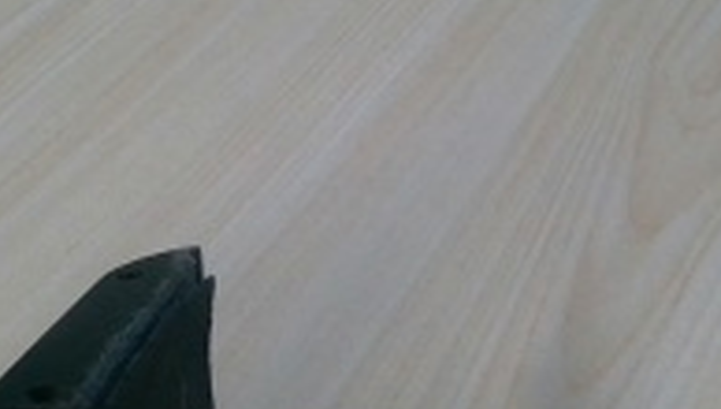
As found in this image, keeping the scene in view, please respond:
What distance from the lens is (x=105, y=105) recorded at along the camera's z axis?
192 millimetres

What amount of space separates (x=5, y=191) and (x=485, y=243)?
102mm

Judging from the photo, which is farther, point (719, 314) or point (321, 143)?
point (321, 143)

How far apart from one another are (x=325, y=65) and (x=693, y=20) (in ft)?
0.342

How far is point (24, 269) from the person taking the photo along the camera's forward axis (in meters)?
0.164

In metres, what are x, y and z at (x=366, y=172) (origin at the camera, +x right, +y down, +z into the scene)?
(0.001, -0.007, 0.182)

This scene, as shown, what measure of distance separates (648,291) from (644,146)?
0.042 metres

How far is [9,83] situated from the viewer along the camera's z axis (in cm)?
19.5

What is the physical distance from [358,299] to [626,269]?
2.26 inches

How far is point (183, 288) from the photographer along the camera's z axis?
8.9 centimetres

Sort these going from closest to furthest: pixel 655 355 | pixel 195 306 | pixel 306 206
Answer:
pixel 195 306 < pixel 655 355 < pixel 306 206

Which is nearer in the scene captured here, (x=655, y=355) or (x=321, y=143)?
(x=655, y=355)

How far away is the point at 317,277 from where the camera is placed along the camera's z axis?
0.164 meters

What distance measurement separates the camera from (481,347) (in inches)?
6.11

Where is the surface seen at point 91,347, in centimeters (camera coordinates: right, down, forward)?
(-2.5, 1.3, 7.5)

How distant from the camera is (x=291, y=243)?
169mm

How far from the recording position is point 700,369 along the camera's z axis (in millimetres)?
153

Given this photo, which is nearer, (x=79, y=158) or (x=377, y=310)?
(x=377, y=310)

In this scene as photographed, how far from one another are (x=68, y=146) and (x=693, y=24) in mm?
165

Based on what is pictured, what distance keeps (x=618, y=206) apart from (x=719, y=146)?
3.5cm

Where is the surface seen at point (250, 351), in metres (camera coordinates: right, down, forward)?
(-0.021, 0.028, 0.154)

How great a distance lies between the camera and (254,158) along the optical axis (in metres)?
0.184

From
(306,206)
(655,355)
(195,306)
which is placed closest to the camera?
(195,306)
